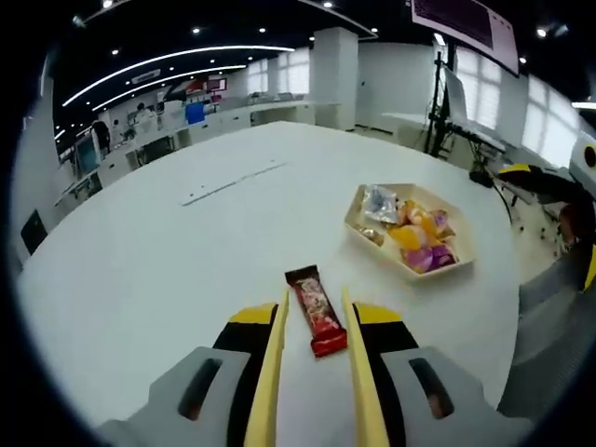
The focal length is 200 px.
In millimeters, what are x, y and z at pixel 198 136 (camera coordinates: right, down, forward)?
(-1265, -935, 1779)

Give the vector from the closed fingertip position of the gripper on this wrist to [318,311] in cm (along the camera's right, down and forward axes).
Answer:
(0.8, 3.3, 4.4)

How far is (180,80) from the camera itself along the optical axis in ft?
13.452

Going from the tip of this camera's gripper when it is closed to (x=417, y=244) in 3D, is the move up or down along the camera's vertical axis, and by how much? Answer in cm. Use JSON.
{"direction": "up", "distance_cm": 2.1}

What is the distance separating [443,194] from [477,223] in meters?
0.115

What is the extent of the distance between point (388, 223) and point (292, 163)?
1.043 ft

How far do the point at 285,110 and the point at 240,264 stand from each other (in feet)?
10.269

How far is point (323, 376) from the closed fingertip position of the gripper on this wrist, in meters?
0.082

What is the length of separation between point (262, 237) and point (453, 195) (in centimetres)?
43.0

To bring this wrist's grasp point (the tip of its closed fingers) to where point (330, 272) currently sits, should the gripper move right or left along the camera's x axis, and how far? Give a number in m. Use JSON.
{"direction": "right", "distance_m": 0.023}

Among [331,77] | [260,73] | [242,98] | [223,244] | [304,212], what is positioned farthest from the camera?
[260,73]

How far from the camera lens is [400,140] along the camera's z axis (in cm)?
210.3

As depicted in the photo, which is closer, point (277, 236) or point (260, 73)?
point (277, 236)

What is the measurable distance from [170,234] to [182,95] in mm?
5721

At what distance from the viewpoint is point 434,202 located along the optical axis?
1.000 feet

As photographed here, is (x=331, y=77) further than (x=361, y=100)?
No

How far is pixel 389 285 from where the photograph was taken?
20.3 centimetres

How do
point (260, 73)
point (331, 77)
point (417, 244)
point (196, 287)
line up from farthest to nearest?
point (260, 73), point (331, 77), point (417, 244), point (196, 287)

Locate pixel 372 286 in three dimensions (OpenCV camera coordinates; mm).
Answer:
(67, 73, 204)

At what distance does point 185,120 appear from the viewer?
1.723 m

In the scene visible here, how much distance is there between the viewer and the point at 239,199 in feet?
1.163

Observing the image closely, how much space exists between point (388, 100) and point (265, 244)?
15.791ft

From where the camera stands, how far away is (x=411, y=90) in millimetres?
3240

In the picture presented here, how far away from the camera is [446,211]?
27.7 cm

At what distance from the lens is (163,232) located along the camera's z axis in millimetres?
275

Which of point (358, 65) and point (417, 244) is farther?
point (358, 65)

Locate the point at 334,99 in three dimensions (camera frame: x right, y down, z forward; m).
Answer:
(0.483, -2.644, 3.692)
